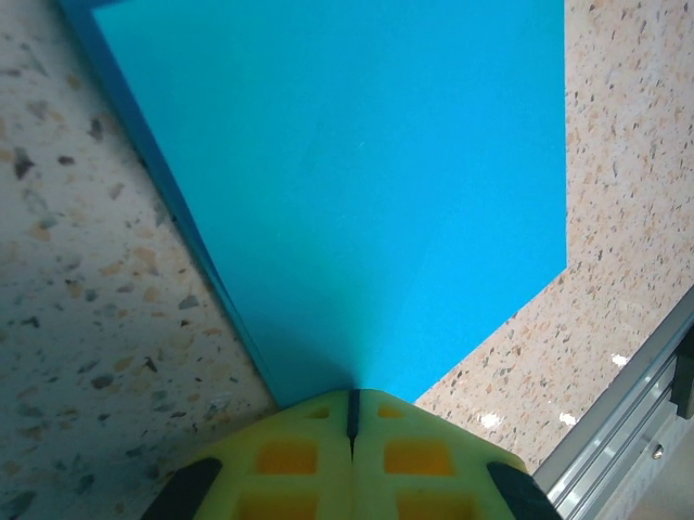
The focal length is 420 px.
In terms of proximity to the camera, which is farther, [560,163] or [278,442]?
[560,163]

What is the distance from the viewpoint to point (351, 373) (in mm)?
88

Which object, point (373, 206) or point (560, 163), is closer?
point (373, 206)

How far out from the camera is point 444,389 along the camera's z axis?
11.5 cm

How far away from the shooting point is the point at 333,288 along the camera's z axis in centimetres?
7.8

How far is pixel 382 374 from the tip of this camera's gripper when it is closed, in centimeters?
1.1

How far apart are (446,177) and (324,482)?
6.1cm

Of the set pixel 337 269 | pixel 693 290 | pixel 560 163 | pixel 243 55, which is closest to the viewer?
pixel 243 55

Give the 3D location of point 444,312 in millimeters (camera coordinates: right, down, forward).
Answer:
(23, 13, 101)

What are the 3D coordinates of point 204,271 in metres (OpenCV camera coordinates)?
(-0.022, 0.002, 0.066)

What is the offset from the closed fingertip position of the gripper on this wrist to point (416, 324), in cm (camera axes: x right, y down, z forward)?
(1.5, -2.0, 0.2)

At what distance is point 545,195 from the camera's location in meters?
0.114

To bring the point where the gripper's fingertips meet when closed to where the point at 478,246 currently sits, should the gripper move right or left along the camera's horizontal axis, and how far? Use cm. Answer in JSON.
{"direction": "right", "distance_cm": 3.1}

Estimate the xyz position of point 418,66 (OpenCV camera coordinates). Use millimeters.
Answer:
(13, -34, 74)

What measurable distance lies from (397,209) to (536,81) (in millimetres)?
48

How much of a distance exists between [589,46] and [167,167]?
108 millimetres

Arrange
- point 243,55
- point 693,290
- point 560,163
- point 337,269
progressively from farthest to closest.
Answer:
point 693,290
point 560,163
point 337,269
point 243,55

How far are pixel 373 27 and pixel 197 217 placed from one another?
0.132 ft

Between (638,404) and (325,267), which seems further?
(638,404)

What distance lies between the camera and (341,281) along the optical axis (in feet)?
0.257

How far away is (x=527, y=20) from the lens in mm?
88

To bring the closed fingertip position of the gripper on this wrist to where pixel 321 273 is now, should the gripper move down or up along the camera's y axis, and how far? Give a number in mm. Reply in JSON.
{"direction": "up", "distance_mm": 32}

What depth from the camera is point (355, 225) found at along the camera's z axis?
3.02 inches

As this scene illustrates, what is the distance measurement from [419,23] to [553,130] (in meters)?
0.055

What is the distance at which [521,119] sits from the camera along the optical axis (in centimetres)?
9.7

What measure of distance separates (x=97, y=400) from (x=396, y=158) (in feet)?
0.206

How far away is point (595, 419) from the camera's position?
196 millimetres
